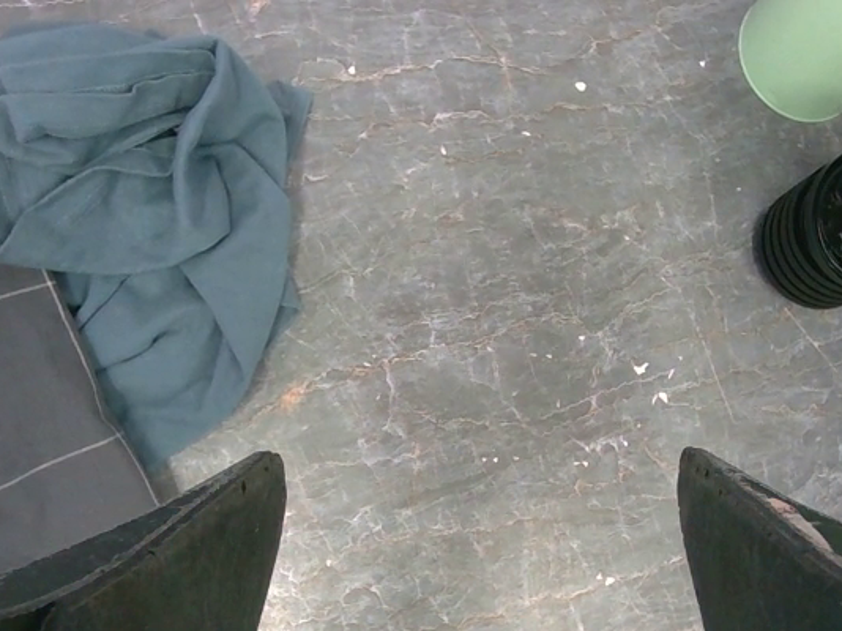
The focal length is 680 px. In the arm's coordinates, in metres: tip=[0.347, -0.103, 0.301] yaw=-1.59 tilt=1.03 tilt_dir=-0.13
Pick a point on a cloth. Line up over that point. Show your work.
Cloth: pixel (115, 138)
Going straight down, the gripper lands at: (400, 471)
Offset right in the picture ~ -0.151 m
Offset up in the picture ~ 0.168 m
Picture right, in the arm's axes = (cos(yaw), sin(yaw)) = (cos(-1.59), sin(-1.59)) = (-0.019, -1.000)
Picture up, in the arm's axes = (-sin(yaw), cos(yaw)) = (1.000, -0.019)
Move = offset right * picture right + offset up * picture up = -0.151 * (-0.019, -1.000) + 0.168 * (1.000, -0.019) = (0.171, 0.148) m
New position = tip + move = (0.347, -0.103) + (0.171, 0.148) = (0.518, 0.045) m
Distance to move = sqrt(0.171**2 + 0.148**2) = 0.226 m
Lined up before moving (within 0.02 m)? 0.226 >= 0.02, so no
